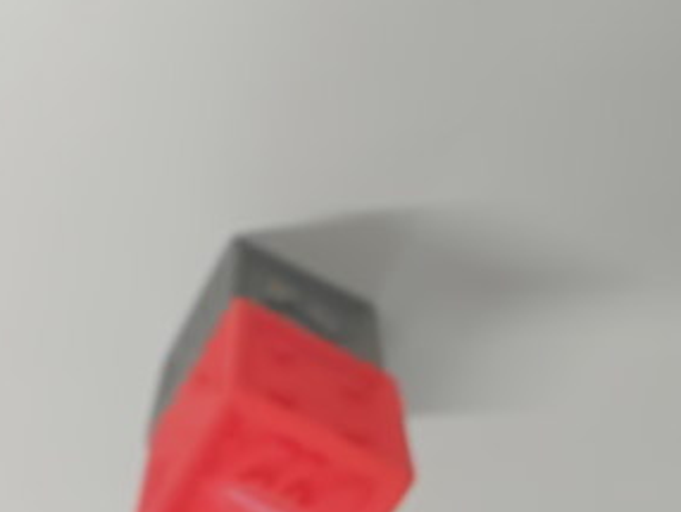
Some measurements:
How far is pixel [651, 122] from me, looking through this camera in mm?

385 mm

Where in the image can you see the grey cube?

[308, 286]

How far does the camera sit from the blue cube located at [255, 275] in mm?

not in this picture

Less than 900 mm from the camera: is that where pixel [501, 220] is?

yep

